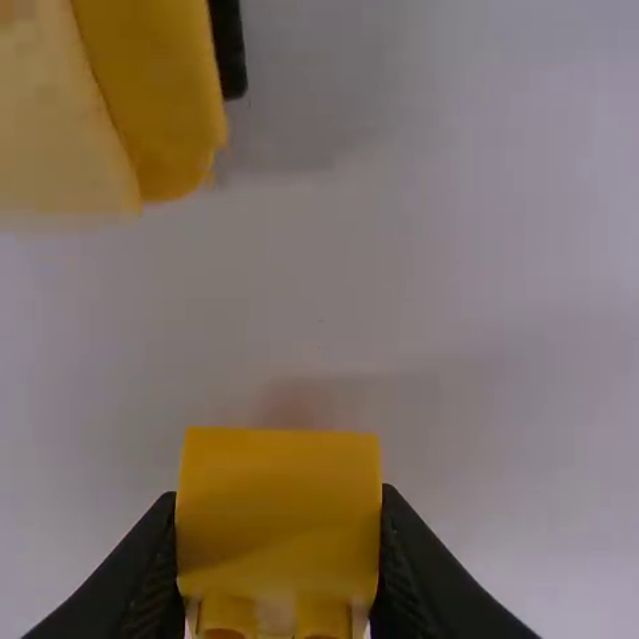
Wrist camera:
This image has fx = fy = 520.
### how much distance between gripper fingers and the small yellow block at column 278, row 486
1.8 centimeters

